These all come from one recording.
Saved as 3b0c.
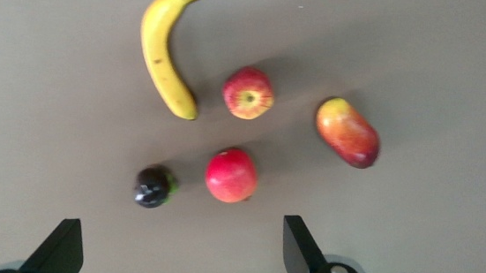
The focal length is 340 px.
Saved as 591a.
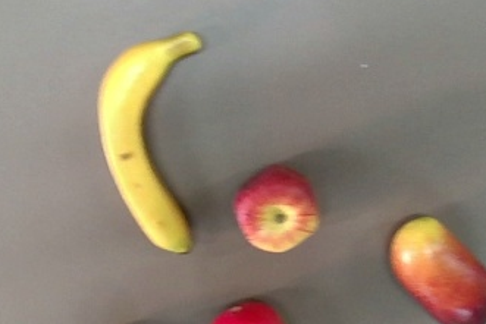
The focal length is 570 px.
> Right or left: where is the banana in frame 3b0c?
left
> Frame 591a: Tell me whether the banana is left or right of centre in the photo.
left
